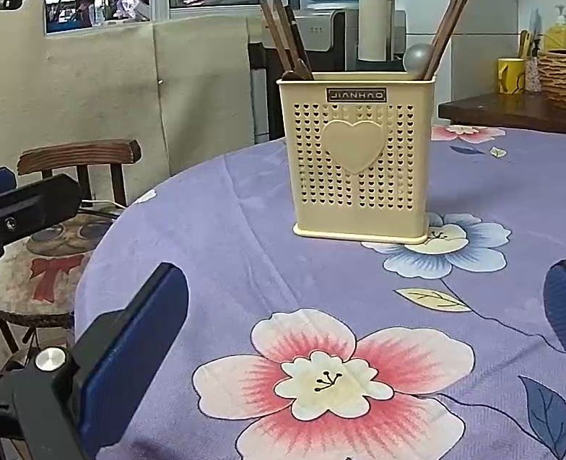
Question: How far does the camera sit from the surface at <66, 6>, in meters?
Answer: 1.07 meters.

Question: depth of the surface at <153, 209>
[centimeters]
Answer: 54 centimeters.

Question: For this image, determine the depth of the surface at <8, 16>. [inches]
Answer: 34 inches.

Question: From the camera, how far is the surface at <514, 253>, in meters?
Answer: 0.36 meters.

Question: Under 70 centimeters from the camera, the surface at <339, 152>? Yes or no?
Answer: Yes.

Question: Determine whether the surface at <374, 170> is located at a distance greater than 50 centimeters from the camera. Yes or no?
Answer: No.

